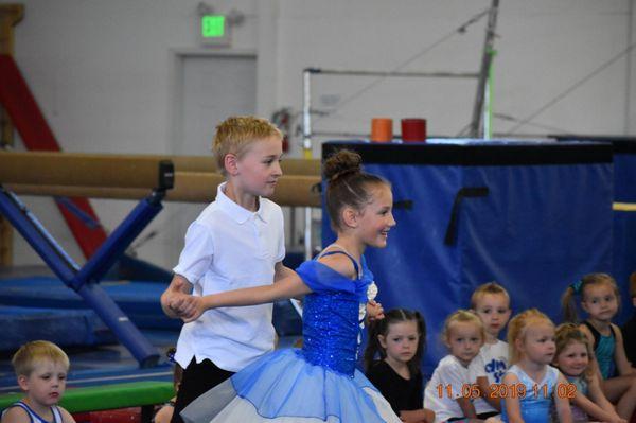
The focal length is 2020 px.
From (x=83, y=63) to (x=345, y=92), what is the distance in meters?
3.29

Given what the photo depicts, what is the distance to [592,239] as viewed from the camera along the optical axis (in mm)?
9989

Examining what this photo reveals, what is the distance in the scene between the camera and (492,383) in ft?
26.9

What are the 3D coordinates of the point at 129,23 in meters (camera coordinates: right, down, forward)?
(-1.86, -1.86, 19.98)

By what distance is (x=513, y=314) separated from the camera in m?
9.49

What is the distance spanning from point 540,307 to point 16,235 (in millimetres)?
11605

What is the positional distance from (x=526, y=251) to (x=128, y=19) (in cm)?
1095

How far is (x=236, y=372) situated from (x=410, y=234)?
3.84m

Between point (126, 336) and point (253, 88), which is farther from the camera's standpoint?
point (253, 88)

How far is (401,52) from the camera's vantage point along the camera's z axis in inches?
717

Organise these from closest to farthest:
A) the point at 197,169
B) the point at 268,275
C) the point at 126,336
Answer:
the point at 268,275
the point at 126,336
the point at 197,169

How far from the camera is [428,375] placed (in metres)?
9.23

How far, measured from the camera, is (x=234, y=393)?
18.1ft

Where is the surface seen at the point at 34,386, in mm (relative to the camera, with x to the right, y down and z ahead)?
(-951, 587, 6770)

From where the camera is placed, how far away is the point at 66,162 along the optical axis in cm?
1025

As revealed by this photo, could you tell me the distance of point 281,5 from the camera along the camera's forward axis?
18858 mm

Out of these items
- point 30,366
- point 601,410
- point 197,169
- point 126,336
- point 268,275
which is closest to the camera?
point 268,275

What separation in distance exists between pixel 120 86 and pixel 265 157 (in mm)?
14604

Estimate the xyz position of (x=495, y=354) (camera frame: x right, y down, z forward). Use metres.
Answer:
(0.74, 0.59, 8.36)

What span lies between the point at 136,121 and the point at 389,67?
10.0ft

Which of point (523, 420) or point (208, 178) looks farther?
point (208, 178)

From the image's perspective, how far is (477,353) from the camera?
802 centimetres
